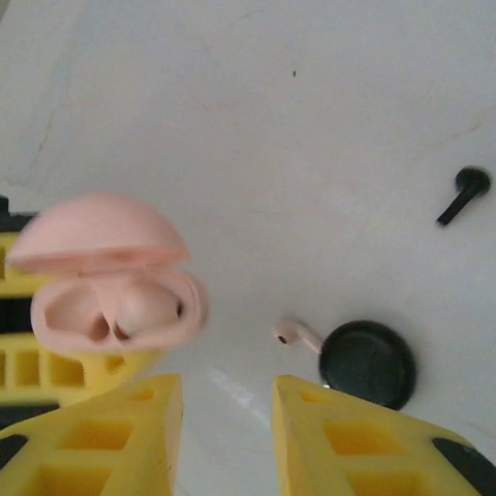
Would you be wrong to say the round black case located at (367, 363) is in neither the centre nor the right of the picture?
yes
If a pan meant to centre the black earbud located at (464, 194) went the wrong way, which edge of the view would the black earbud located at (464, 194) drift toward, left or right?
right
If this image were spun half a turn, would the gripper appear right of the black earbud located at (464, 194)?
yes
